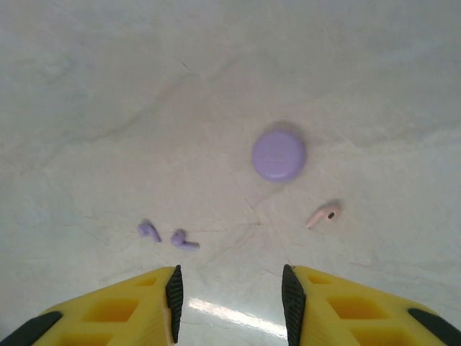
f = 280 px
**How much space is there between your fingertips and the purple charging case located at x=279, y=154? Round it.**
About 7 in

**How far does the TCP still need to travel forward to reach the level of the loose pink earbud? Round it.**
About 6 in

**Would you say the loose pink earbud is left or right of the gripper?**
Right

